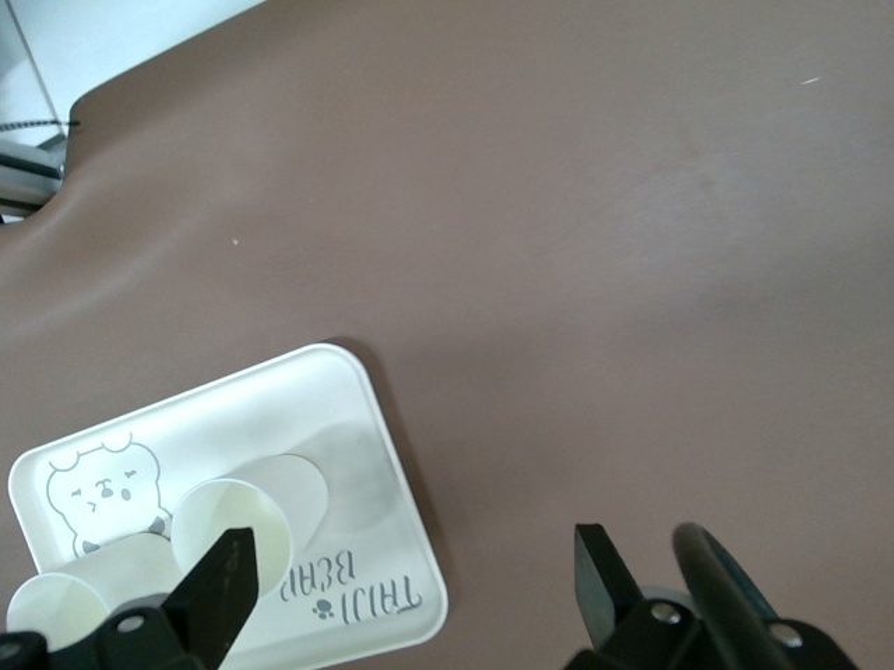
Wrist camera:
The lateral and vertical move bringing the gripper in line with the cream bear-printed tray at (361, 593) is 0.052 m to the left and 0.151 m down.
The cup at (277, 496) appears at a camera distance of 0.316 m.
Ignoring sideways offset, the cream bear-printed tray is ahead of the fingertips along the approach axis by 0.209 m.
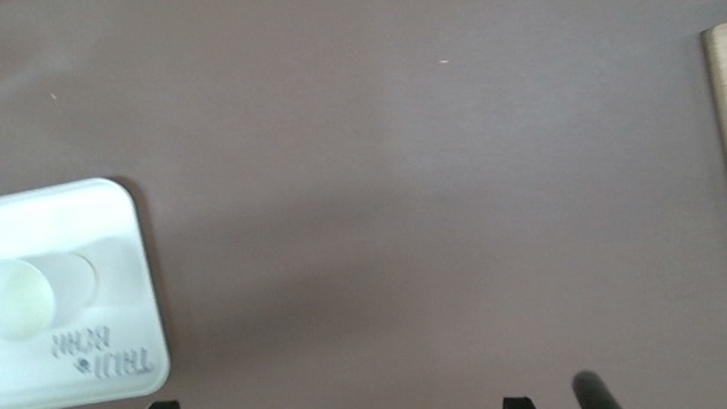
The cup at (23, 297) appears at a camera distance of 0.472 m.
